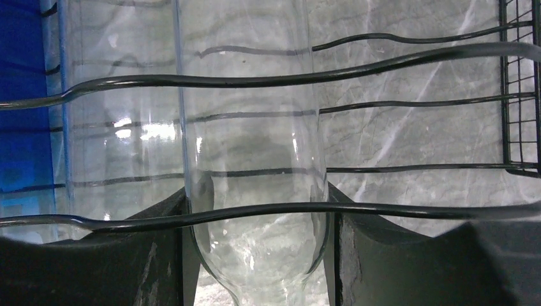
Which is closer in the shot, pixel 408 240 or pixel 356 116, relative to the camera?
pixel 408 240

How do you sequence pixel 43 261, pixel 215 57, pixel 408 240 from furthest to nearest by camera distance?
pixel 215 57 > pixel 408 240 > pixel 43 261

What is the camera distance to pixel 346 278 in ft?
0.260

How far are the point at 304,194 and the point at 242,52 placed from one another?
0.336ft

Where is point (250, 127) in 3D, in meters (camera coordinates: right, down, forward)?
(-0.017, -0.016, 0.183)

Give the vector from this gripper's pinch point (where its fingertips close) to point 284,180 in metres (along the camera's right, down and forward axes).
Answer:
(0.012, 0.001, 0.036)

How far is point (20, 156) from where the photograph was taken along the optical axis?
7.10 inches

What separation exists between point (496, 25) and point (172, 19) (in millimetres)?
216

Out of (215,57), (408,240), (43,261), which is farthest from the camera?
(215,57)

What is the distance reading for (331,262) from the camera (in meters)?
0.101

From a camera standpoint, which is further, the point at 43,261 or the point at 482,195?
the point at 482,195

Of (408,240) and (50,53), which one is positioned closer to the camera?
(408,240)

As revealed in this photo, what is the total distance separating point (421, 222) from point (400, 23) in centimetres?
13.4

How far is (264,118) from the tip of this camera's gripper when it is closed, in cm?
5.3

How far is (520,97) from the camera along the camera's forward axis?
18.0 cm

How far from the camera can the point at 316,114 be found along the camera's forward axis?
7.27 inches

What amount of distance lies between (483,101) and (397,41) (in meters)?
0.069

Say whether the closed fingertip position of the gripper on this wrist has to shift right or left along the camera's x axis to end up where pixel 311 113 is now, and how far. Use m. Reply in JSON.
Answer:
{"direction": "right", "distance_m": 0.029}

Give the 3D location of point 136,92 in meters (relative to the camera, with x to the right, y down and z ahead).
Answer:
(-0.095, -0.041, 0.189)

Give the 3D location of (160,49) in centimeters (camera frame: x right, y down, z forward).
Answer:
(-8.0, -7.1, 19.2)

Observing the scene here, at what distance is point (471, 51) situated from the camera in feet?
0.580

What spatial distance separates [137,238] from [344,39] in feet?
0.561

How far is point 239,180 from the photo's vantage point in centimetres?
18.5

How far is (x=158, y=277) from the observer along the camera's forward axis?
0.078 metres

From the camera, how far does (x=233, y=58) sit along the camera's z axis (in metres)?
0.182

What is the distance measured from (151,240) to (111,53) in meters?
0.173

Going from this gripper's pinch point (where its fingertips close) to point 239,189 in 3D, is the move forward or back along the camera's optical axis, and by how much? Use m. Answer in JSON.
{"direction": "forward", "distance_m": 0.037}
